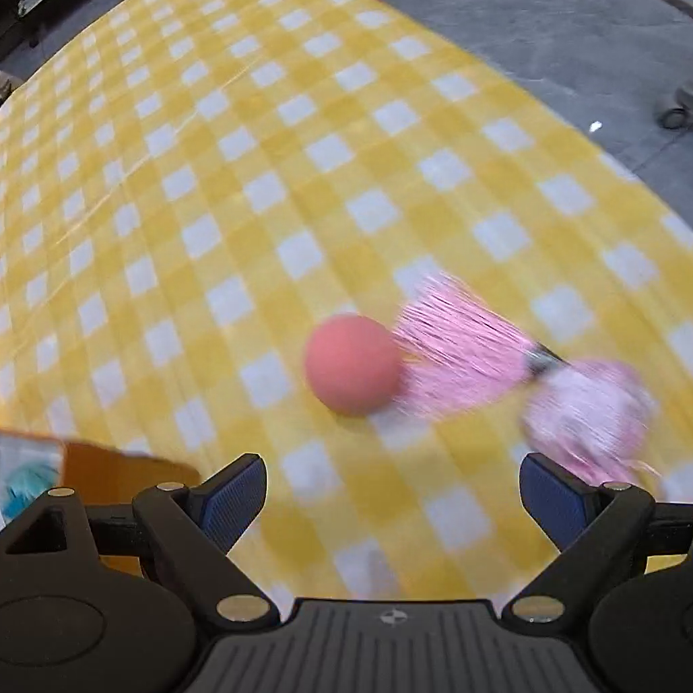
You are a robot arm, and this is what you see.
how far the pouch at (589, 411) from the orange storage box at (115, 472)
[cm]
23.5 cm
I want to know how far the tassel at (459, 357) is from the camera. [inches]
10.6 in
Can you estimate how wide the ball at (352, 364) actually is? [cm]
5.2 cm
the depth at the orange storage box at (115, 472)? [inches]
8.7 in
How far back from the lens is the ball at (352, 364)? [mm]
244 mm
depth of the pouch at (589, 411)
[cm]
22.5 cm
